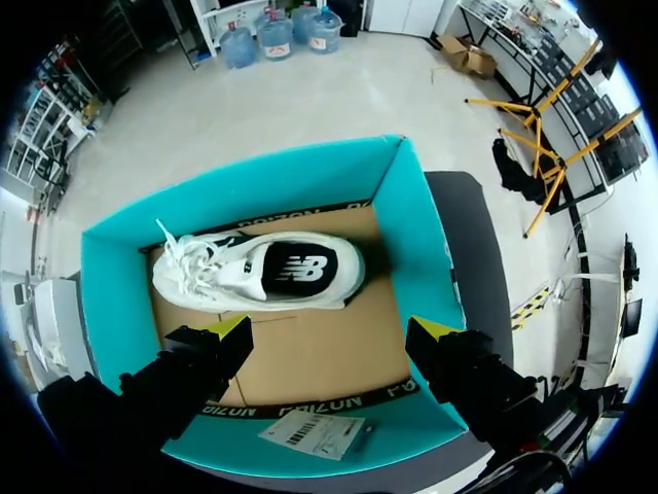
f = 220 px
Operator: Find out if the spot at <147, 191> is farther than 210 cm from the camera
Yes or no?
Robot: no
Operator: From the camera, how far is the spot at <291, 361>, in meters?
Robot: ~0.268 m
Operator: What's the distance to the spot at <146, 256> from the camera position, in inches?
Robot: ~10.9 in
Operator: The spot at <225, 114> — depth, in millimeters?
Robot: ~1245 mm
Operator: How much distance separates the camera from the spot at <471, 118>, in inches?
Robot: ~51.6 in
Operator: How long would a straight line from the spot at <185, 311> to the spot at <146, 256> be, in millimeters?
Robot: ~125 mm
